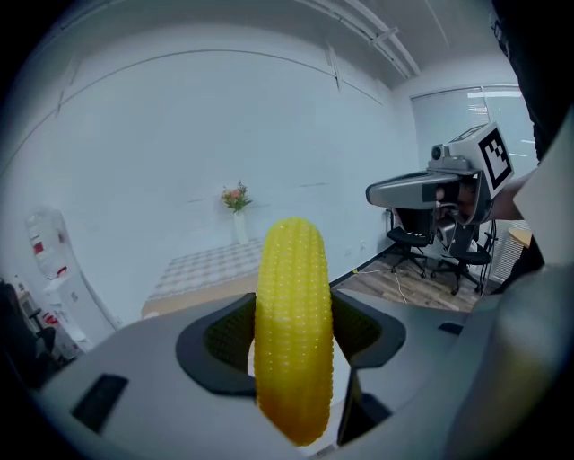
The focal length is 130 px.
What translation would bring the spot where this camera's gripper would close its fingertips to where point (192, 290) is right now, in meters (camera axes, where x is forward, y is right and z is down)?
(0.304, -0.363, 0.174)

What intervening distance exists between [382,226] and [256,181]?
1.60 m

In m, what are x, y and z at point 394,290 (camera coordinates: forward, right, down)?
(1.075, 1.039, 0.609)

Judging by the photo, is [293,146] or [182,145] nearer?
[182,145]

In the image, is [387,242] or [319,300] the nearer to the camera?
[319,300]

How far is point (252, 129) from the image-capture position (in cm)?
71.2

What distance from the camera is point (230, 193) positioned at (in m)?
0.65

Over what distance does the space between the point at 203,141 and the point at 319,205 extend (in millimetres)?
899

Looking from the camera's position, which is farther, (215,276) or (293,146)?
(293,146)

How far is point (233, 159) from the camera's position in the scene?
71.6 centimetres

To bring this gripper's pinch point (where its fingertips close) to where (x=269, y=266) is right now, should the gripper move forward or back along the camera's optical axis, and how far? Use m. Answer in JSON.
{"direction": "back", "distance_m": 0.026}

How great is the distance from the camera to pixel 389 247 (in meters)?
1.73

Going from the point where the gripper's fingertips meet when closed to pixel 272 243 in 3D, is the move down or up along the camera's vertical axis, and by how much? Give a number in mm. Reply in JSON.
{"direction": "up", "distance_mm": 43}

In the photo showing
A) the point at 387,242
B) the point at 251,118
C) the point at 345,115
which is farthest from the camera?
the point at 387,242

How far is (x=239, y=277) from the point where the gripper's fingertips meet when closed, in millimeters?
451

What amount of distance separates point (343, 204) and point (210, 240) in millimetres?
1089

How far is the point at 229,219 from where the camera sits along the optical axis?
787 millimetres

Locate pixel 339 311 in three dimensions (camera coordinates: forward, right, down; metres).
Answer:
(0.069, 0.029, 0.048)

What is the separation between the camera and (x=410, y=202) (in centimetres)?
11.4

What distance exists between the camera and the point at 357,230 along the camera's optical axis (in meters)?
1.32

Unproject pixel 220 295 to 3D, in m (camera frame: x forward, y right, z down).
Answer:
(0.397, -0.228, 0.220)

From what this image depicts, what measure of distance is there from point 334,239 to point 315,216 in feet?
1.07

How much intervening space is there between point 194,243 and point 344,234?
1.23m

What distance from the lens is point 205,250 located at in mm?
760

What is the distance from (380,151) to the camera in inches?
49.11

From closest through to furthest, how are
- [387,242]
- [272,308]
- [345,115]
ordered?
[272,308] < [345,115] < [387,242]

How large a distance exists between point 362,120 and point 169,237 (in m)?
1.90
